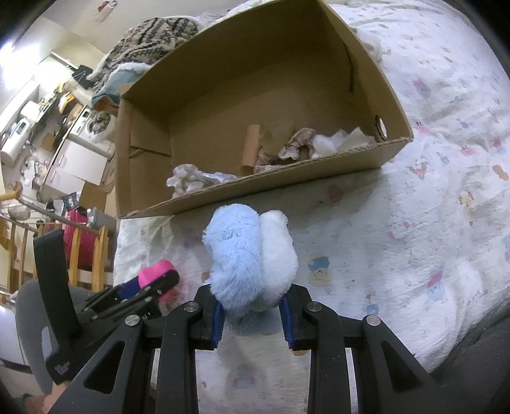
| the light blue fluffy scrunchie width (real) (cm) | 2.4 |
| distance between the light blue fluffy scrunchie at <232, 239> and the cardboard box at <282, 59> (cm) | 25.1 |
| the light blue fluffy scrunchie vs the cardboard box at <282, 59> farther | cardboard box |
